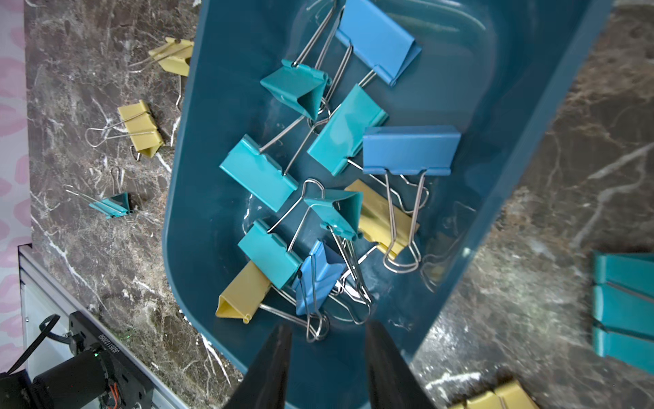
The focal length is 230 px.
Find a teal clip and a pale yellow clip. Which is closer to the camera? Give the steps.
Teal clip: at (250, 166), depth ≈ 16.1 cm
Pale yellow clip: at (141, 126), depth ≈ 24.1 cm
Depths: 16.1 < 24.1
Answer: teal clip
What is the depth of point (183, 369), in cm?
28.1
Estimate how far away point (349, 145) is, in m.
0.15
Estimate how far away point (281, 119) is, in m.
0.18
